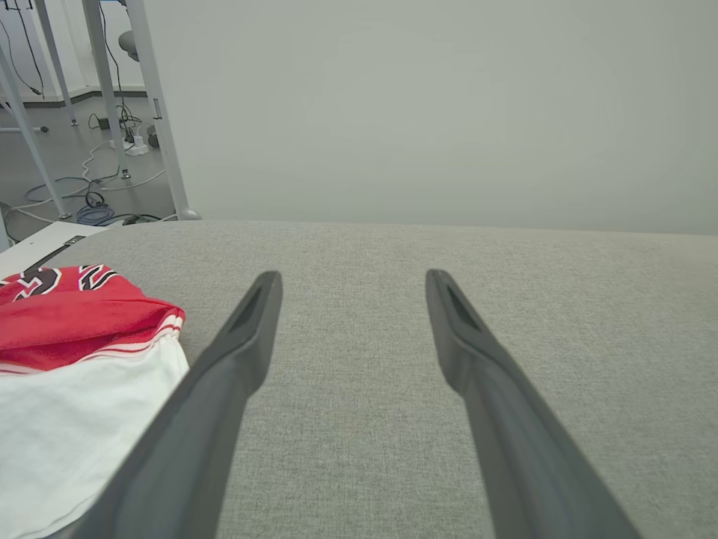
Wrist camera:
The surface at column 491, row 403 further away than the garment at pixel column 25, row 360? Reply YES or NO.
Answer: NO.
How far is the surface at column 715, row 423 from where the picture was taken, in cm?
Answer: 24.7 cm.
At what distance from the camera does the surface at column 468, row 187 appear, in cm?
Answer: 67.8 cm.
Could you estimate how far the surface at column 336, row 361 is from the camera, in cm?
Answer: 27.1 cm.
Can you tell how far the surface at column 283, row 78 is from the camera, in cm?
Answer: 56.9 cm.
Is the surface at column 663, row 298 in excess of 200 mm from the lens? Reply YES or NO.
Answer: YES.
